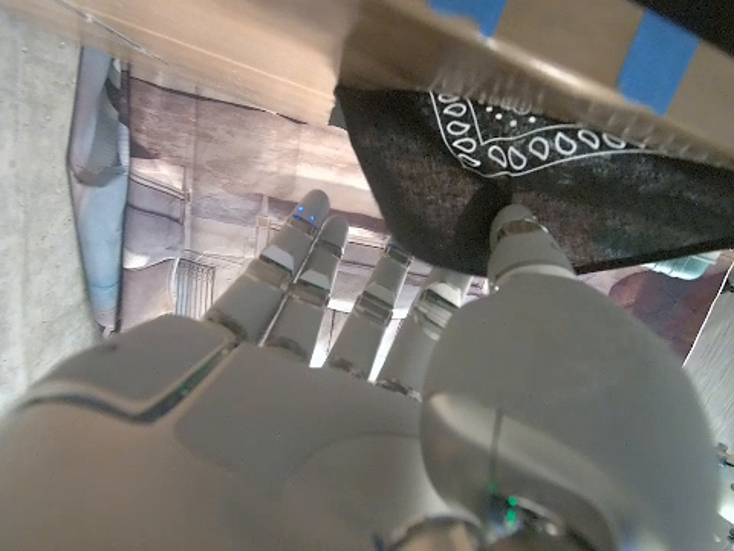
I want to know how far pixel [51, 221] is from the camera. (in centimetres) Tell me briefly.
=> Depth: 64.0 cm.
distance camera pixel [60, 306]
(in centimetres) Answer in a sentence.
=> Pixel [60, 306] sits about 71.9 cm away.
how far away is pixel [103, 221] from the camera in this shot
(in centimetres) Answer in a sentence.
=> The camera is 72.0 cm from pixel [103, 221].
Less than 30 cm between the lens and pixel [268, 114]?
=> no
Between pixel [121, 306] and pixel [535, 45], which is further from where the shot was taken? Answer in a sentence.
=> Pixel [121, 306] is deeper.
What distance separates pixel [133, 112] from the camera, in centimetres? Tell me briefly.
=> Depth: 70.6 cm.
